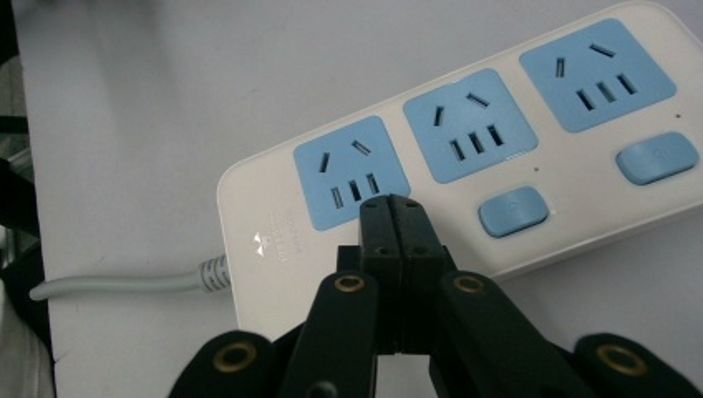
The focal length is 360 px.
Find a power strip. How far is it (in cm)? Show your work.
Location: (541, 146)
Endpoints: (431, 82), (504, 276)
Span in pixels = √((504 − 431)² + (276 − 82)²) = 207 px
True span ≈ 7.0 cm
Distance from the camera = focal length × true span ÷ span in pixels = 360 × 7.0 ÷ 207 = 12.2 cm
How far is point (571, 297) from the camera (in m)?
0.122
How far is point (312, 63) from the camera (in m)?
0.185
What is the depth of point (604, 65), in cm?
11.4
